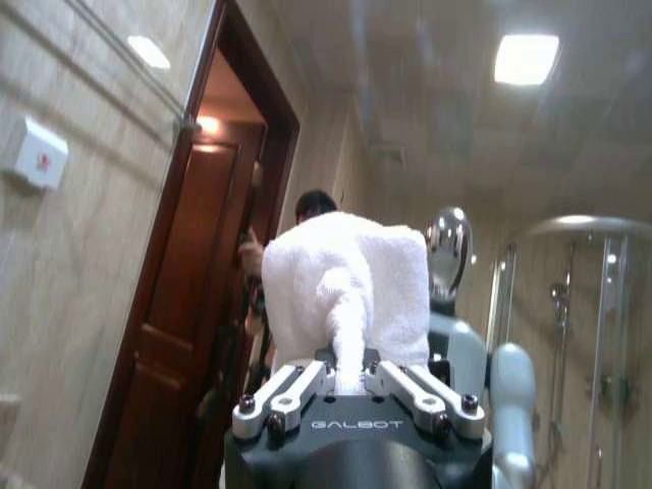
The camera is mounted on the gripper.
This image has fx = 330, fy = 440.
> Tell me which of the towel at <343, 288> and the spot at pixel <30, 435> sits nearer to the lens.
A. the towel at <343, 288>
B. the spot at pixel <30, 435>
A
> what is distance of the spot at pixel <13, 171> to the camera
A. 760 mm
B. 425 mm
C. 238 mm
A
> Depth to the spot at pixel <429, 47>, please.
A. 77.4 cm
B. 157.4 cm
B
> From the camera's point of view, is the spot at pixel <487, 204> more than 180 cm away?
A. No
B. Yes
B
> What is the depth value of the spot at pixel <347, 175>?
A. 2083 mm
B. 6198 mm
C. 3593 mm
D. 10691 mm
A
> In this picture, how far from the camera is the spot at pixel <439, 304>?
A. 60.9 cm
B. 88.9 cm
B
